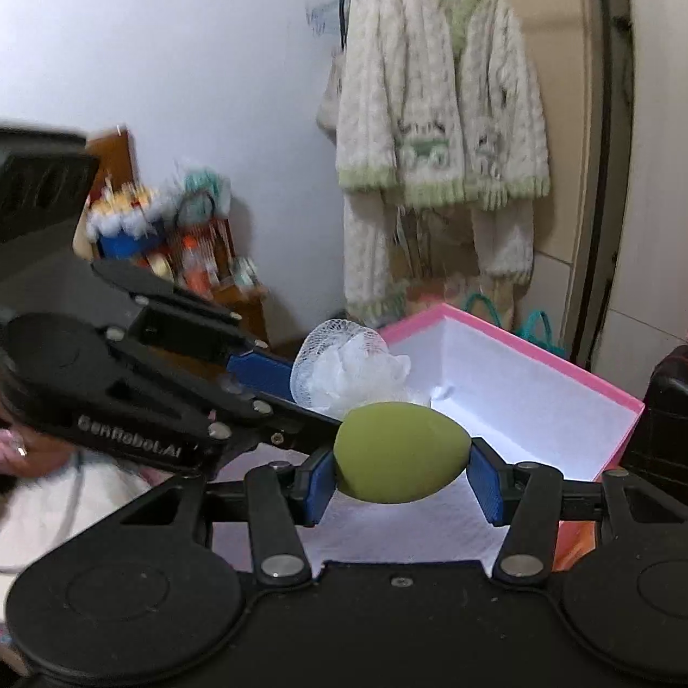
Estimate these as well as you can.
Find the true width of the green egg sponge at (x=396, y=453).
Around 0.045 meters, I'd say.
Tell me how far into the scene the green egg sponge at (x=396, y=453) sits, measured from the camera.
It's roughly 0.127 meters from the lens.
